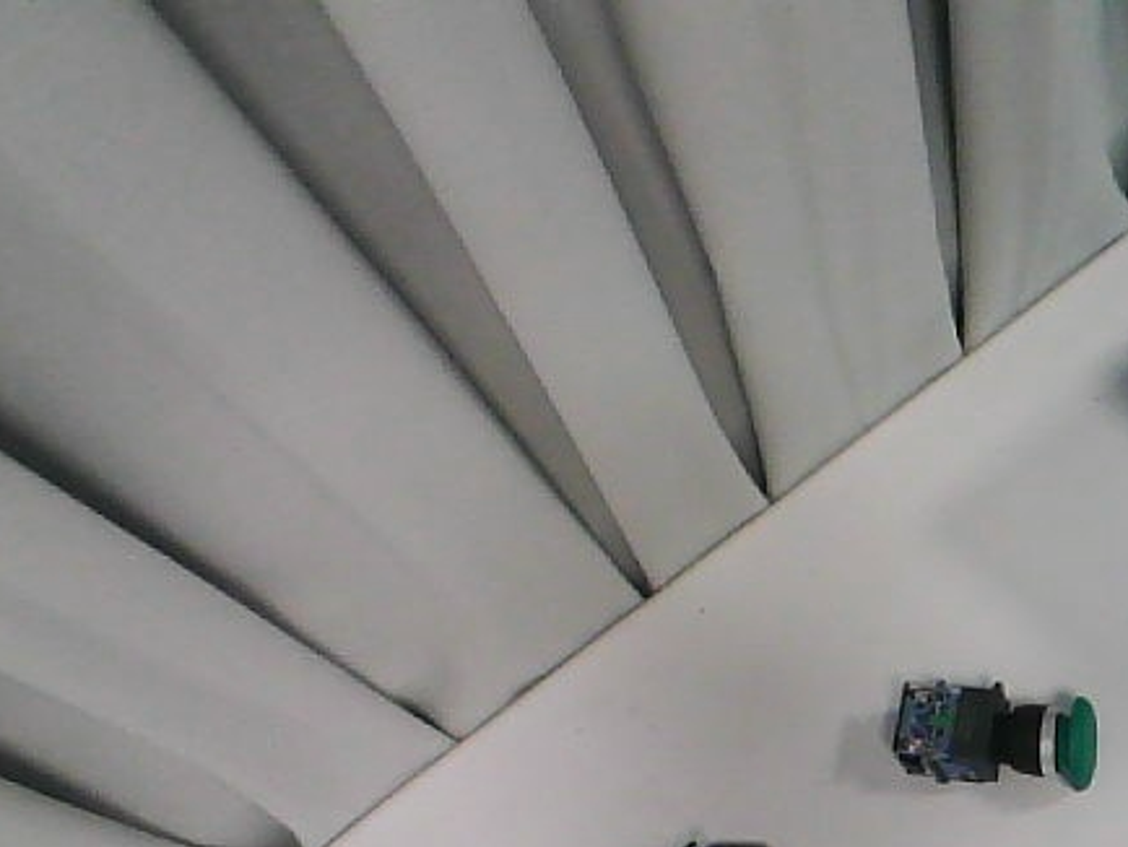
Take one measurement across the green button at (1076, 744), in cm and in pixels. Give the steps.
Actual size ≈ 3.5 cm
Edges: (1076, 700), (1076, 788)
Apparent size = 788 - 700 = 88 px
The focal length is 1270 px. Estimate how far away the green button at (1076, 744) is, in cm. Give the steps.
Distance from the camera = focal length · actual size / apparent size = 1270 · 3.5 / 88 = 50.5 cm
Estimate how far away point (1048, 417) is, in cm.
61.4
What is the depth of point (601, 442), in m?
0.496
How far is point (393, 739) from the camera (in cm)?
57.9
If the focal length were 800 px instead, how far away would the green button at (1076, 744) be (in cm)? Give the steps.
Distance from the camera = focal length · actual size / apparent size = 800 · 3.5 / 88 = 31.8 cm
